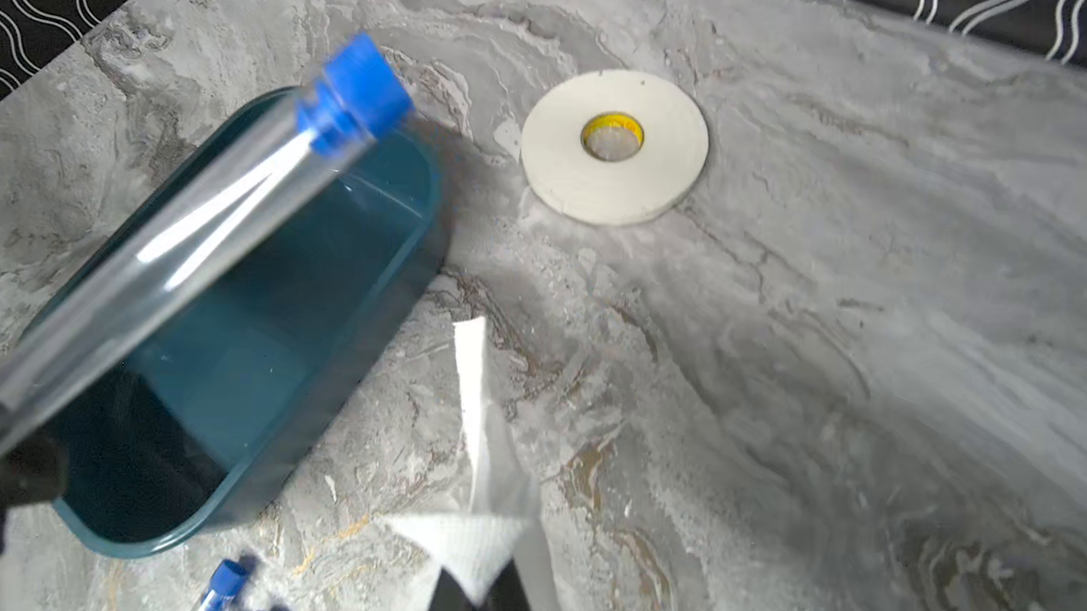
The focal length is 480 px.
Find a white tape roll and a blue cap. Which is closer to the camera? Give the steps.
White tape roll: pixel (601, 192), depth: about 31.1 cm
Blue cap: pixel (358, 76), depth: about 7.9 cm
Compare the depths: 7.9 < 31.1
Closer: blue cap
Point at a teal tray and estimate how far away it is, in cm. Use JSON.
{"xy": [186, 436], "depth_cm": 29.2}
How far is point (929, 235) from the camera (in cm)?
27.5
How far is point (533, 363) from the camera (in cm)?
28.1
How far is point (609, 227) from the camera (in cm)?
31.0
